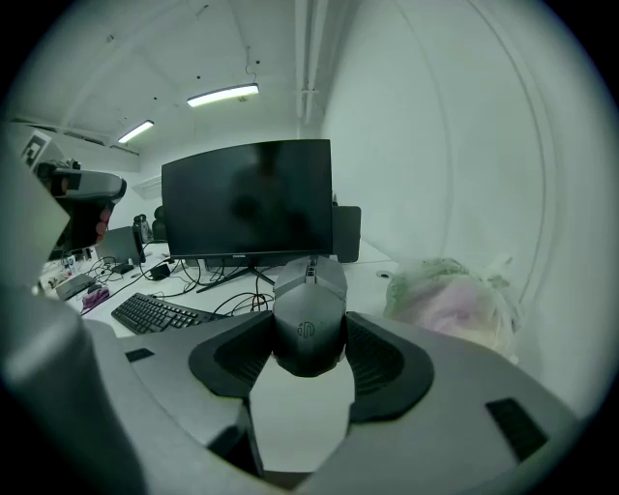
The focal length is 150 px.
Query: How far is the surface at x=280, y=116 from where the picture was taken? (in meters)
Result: 2.483 meters
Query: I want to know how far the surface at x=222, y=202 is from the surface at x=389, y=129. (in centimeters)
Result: 86.4 centimeters
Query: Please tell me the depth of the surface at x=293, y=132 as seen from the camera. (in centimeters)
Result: 265.1 centimeters
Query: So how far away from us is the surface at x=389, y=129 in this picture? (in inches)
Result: 23.5 inches
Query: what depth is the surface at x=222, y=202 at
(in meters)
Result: 0.411 meters
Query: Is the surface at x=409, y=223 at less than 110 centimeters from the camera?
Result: yep
